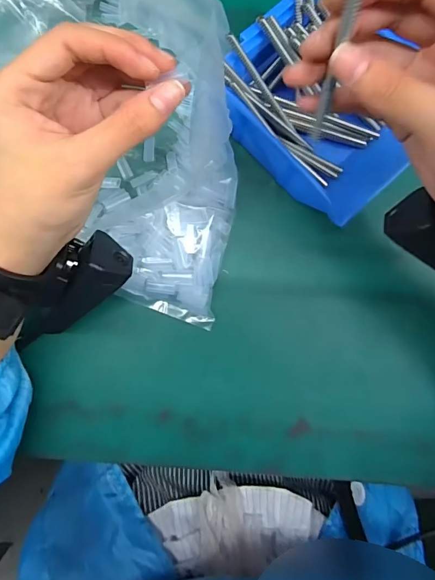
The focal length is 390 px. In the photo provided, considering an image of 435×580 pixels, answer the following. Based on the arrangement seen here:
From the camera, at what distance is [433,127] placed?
14.0 cm

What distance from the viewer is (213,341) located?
0.30 m

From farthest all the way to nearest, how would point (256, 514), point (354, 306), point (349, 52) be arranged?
point (256, 514)
point (354, 306)
point (349, 52)

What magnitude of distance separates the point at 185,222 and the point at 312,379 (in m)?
0.14

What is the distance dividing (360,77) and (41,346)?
0.857 feet

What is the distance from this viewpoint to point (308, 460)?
0.995 feet

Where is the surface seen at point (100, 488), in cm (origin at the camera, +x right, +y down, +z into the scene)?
(-11.3, 18.0, 42.5)

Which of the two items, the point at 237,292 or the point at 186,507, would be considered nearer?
the point at 237,292

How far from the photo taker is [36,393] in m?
0.29

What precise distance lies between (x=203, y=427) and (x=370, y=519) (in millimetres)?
239

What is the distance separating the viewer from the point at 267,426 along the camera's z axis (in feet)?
0.99

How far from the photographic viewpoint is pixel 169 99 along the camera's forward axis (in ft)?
0.53

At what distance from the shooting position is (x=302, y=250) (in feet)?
0.99

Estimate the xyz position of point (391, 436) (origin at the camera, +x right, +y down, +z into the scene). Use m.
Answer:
(0.120, 0.094, 0.310)

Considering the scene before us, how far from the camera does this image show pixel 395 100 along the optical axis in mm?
144

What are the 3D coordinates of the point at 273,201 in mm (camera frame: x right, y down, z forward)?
(44, -72, 298)

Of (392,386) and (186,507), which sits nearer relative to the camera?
(392,386)

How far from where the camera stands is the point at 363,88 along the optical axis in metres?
0.15

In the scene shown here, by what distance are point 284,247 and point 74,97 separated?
7.21 inches

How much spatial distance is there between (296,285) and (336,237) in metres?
0.05

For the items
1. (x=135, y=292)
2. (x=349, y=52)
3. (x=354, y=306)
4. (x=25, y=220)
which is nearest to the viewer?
(x=349, y=52)

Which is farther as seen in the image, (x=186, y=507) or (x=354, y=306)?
(x=186, y=507)

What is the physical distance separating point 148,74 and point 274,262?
0.18 meters
